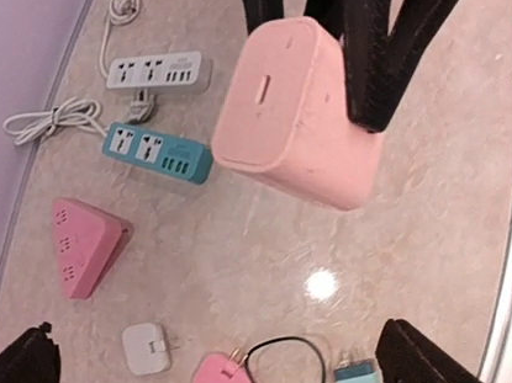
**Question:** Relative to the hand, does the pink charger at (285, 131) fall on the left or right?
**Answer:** right

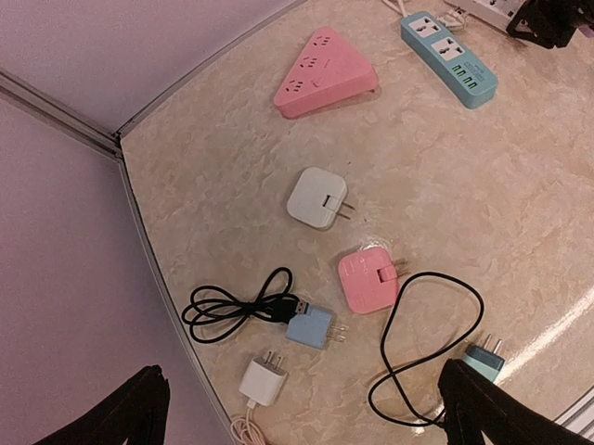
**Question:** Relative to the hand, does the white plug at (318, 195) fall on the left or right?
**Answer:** right

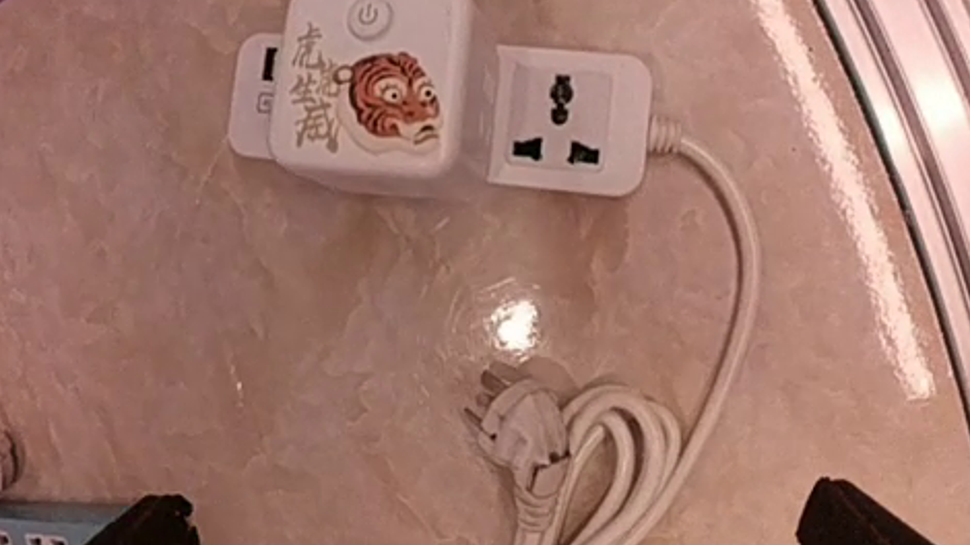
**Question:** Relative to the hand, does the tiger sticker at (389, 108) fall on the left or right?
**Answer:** left

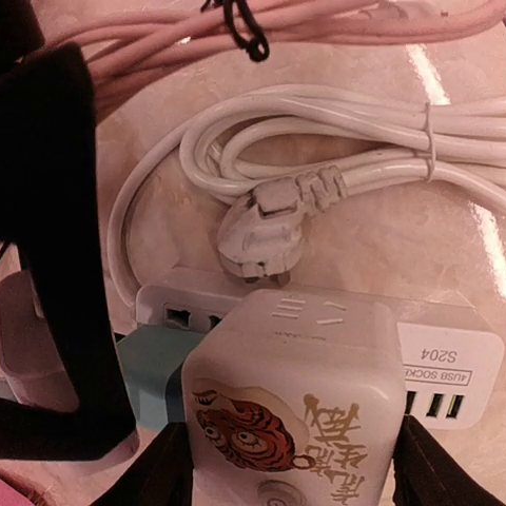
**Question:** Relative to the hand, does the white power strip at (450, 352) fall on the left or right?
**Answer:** right

